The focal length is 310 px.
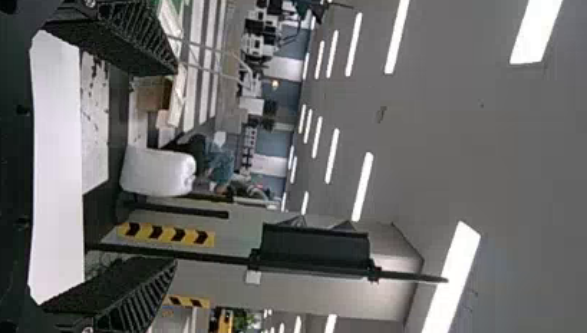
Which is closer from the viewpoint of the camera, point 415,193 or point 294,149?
point 415,193

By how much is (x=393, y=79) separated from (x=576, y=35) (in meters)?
2.585

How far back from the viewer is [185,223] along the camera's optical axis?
2.757 metres

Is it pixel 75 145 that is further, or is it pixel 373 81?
pixel 373 81

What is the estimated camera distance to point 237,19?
22.772ft

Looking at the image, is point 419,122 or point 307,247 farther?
point 419,122

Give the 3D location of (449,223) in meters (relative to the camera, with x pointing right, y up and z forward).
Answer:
(1.308, -0.475, 2.584)

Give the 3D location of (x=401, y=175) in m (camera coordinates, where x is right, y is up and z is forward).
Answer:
(1.252, -0.109, 3.612)

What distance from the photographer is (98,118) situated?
2057 mm

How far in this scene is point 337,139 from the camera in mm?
6861

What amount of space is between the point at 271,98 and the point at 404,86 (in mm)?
10141

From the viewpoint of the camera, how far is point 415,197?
321.8cm

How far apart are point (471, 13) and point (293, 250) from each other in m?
2.567

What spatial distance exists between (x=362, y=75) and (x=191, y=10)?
316.6cm

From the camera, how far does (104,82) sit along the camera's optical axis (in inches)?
81.22

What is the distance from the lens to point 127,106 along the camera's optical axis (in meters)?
2.464

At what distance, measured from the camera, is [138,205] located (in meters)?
2.591

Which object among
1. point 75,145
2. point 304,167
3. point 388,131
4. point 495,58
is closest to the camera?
point 75,145

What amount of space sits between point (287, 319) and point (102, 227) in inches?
271.95

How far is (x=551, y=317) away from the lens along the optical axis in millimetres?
1607

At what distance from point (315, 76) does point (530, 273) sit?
34.427 feet

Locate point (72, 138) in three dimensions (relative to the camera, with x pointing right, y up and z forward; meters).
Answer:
(-0.412, 0.052, 0.577)

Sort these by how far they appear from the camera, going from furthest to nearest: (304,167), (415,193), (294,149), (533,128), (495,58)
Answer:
(294,149) > (304,167) > (415,193) > (495,58) > (533,128)
